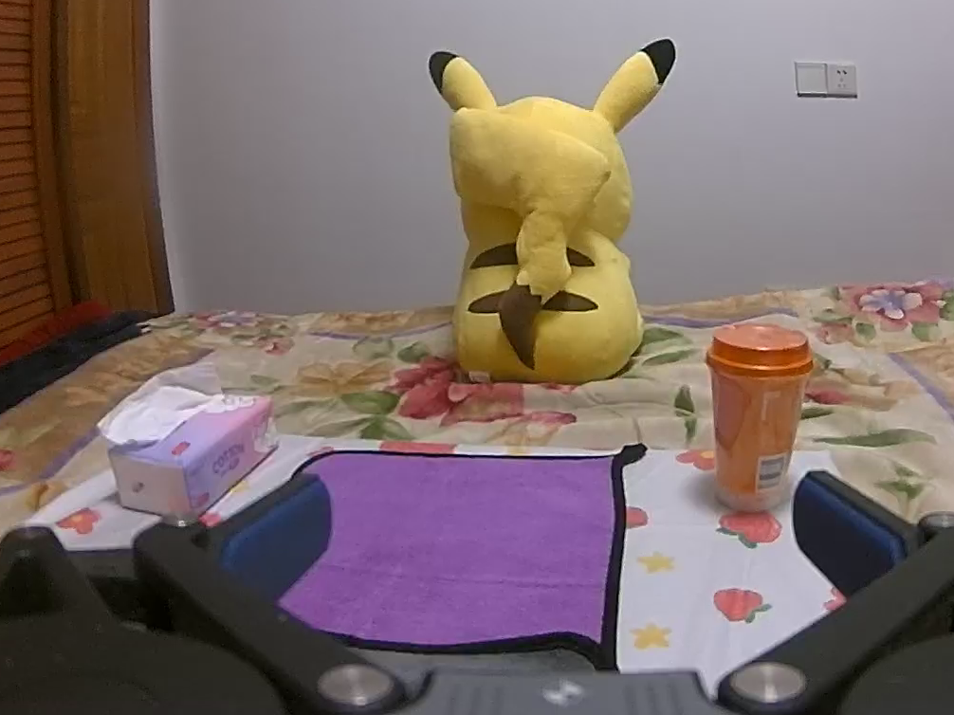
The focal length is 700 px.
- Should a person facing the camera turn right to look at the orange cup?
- No.
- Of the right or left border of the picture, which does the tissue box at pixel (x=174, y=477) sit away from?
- Right.
